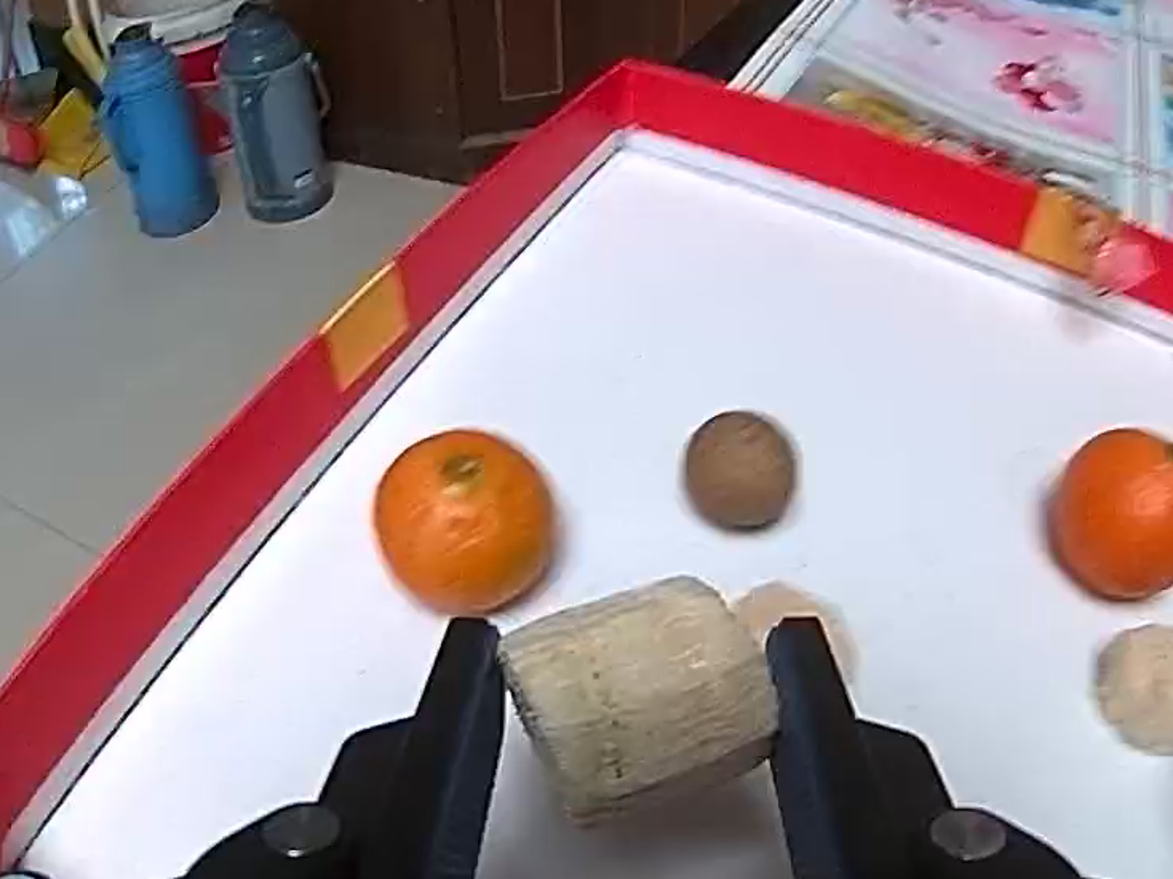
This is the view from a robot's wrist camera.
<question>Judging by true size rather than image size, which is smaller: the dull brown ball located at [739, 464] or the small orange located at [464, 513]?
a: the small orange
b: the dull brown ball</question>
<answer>b</answer>
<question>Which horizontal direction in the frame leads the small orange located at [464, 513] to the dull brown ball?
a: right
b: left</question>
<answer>a</answer>
